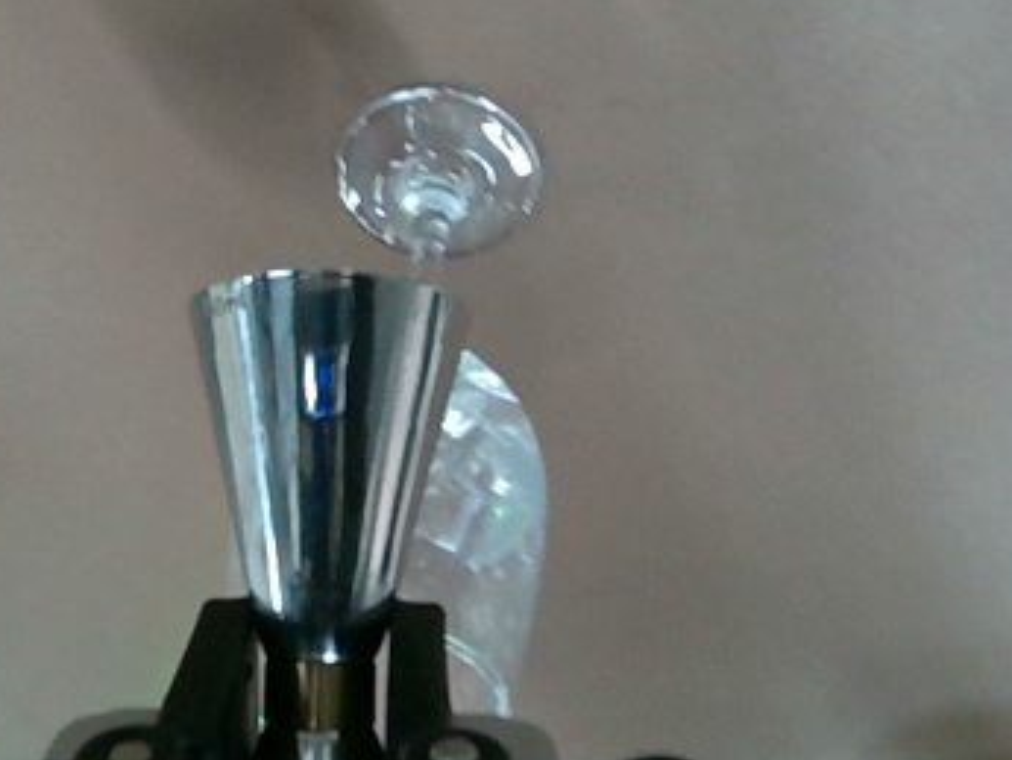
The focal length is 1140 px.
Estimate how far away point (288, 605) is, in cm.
14.3
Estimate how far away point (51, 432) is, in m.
0.506
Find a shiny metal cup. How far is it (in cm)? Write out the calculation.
Pixel: (327, 365)
Endpoints: (328, 271), (328, 658)
Span in pixels = 658 - 271 = 387 px
Real span ≈ 4.9 cm
Distance = focal length · real span / span in pixels = 1140 · 4.9 / 387 = 14.4 cm
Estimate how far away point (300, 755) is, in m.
0.137
